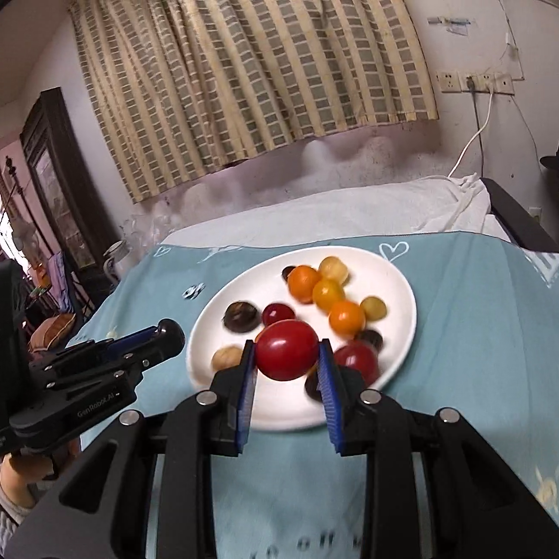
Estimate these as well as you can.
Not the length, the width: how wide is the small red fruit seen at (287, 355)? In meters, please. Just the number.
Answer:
0.028
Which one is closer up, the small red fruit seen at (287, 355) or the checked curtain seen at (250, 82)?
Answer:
small red fruit
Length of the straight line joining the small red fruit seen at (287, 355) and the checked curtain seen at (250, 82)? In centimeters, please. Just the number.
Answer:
95.0
